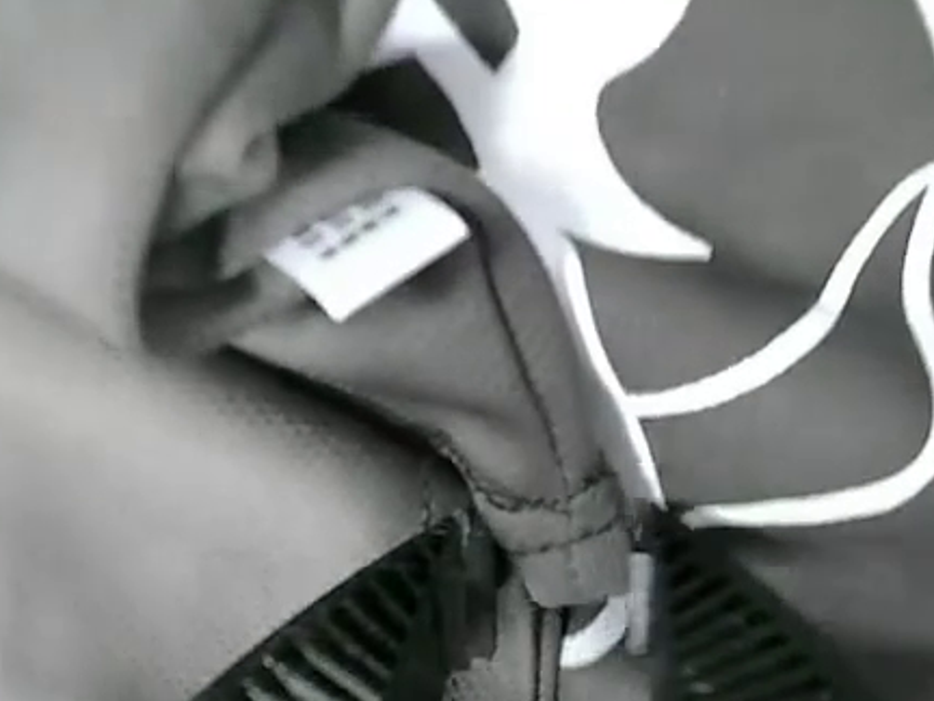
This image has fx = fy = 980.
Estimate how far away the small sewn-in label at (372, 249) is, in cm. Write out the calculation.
Physical size: about 1.3 cm
Edges: (345, 207), (395, 286)
Size in the image = sqrt((395 - 345)^2 + (286 - 207)^2) = 93 px
Distance = focal length * physical size / size in the image = 980 * 1.3 / 93 = 13.7 cm
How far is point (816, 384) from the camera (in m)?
0.123
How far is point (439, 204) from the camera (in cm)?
14.1
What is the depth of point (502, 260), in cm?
14.4
